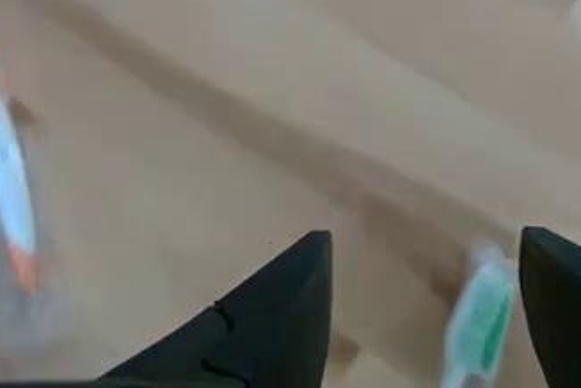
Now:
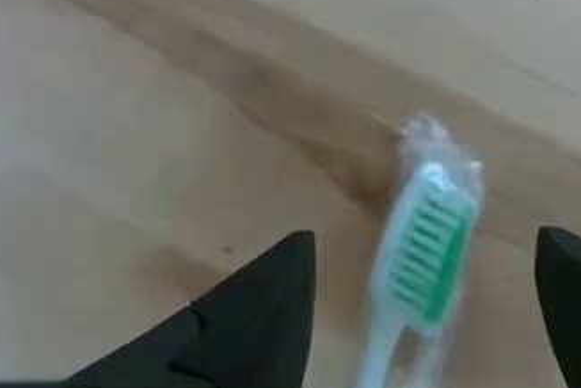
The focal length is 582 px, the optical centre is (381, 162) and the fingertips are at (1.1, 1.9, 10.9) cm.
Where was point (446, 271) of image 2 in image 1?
[494, 335]
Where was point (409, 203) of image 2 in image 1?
[471, 290]
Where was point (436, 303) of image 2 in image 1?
[487, 356]
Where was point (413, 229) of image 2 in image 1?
[473, 305]
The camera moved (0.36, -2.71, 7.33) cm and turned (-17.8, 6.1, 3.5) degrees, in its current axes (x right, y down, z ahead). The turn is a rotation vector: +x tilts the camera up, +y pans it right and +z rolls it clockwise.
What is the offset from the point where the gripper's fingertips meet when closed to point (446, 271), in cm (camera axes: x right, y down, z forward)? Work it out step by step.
Same point in image 1: (494, 335)
Lens distortion: small
Without the rotation = (494, 335) rotated by (17.8, -6.1, -3.5) degrees = (432, 143)
Disparity in y = 143 - 271 = -128 px
Pixels from centre = 143 - 162 = -19 px
Depth = (focal length * move down - pixels from centre * move ahead) / disparity = (582 * (-2.71) - (-19) * 7.33) / (-128) = (-1577.22 - (-139.27)) / (-128) = -1437.95 / (-128) = 11.2 cm
Right of the camera = (x - centre x) * depth / focal length = (446 - 381) * 11.2 / 582 = 1.3 cm
Down from the camera = (y - centre y) * depth / focal length = (271 - 162) * 11.2 / 582 = 2.1 cm
From the fingertips = (right, down, depth) - fingertips = (1.3, 2.1, 11.2) - (1.1, 1.9, 10.9) = (0.2, 0.2, 0.3) cm
Between the fingers? yes
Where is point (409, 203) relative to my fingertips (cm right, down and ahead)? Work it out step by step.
Same point in image 1: (471, 290)
Lens distortion: small
Without the rotation = (471, 290) rotated by (17.8, -6.1, -3.5) degrees = (409, 103)
Disparity in y = 103 - 203 = -100 px
Pixels from centre = 103 - 162 = -59 px
Depth = (focal length * move down - pixels from centre * move ahead) / disparity = (582 * (-2.71) - (-59) * 7.33) / (-100) = (-1577.22 - (-432.47)) / (-100) = -1144.75 / (-100) = 11.4 cm
Right of the camera = (x - centre x) * depth / focal length = (409 - 381) * 11.4 / 582 = 0.5 cm
Down from the camera = (y - centre y) * depth / focal length = (203 - 162) * 11.4 / 582 = 0.8 cm
From the fingertips = (right, down, depth) - fingertips = (0.5, 0.8, 11.4) - (1.1, 1.9, 10.9) = (-0.6, -1.1, 0.5) cm
Between the fingers? maybe
